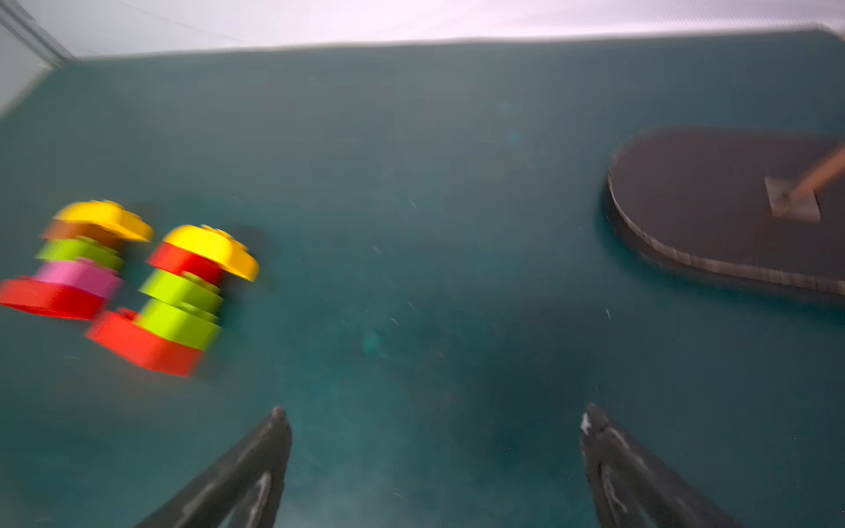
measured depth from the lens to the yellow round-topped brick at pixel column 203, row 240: 23.5 centimetres.
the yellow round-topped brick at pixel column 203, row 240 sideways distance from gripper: Left: 17.9 centimetres.
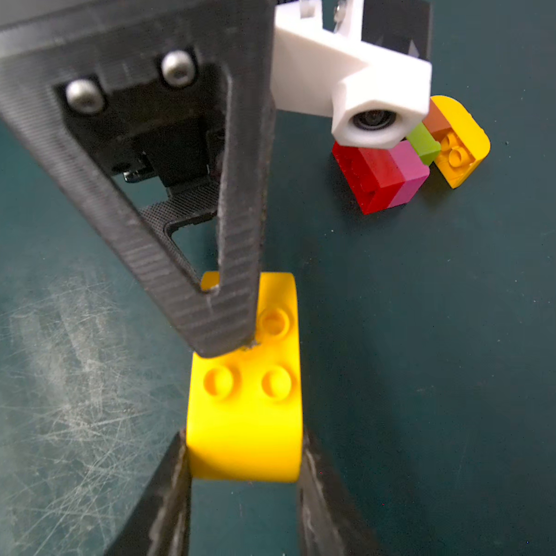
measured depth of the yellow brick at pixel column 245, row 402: 8.8 centimetres.
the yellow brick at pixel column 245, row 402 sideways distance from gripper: Right: 0.3 centimetres.
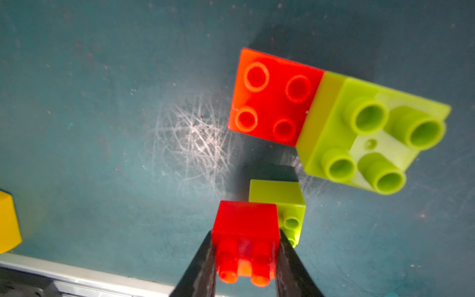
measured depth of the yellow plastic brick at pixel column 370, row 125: 5.0 centimetres.
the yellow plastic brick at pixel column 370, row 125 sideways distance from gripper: Right: 3.9 centimetres.
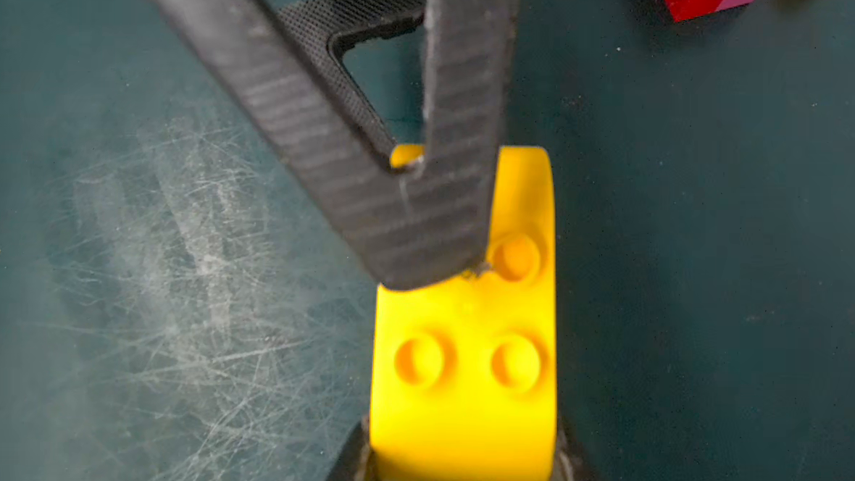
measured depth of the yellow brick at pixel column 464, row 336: 8.9 centimetres.
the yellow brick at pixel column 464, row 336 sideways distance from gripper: Right: 0.3 centimetres.
